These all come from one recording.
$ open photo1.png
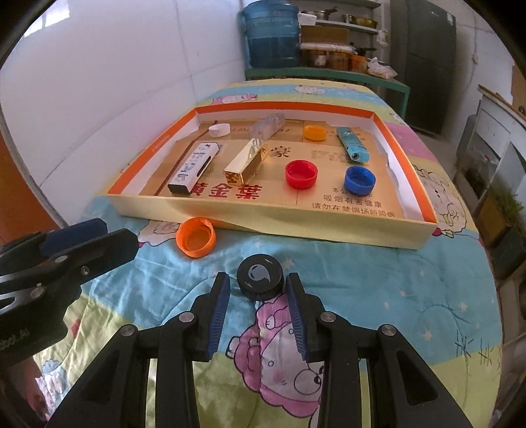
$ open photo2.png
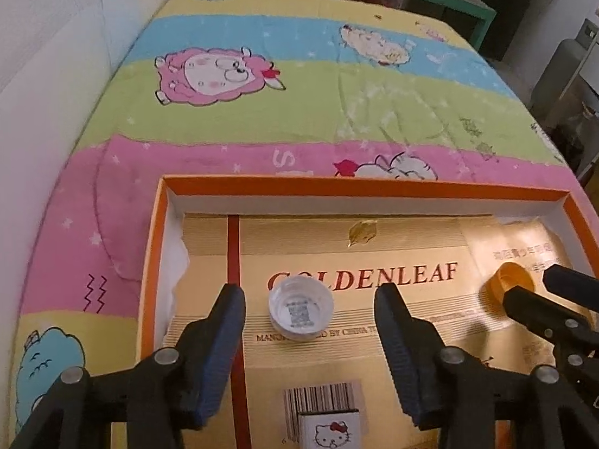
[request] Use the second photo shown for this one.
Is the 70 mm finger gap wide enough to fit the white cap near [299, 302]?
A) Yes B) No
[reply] A
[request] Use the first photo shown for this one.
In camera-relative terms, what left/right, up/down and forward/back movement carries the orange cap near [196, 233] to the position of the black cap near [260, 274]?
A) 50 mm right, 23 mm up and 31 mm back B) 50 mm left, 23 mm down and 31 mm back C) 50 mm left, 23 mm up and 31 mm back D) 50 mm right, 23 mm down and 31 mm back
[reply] D
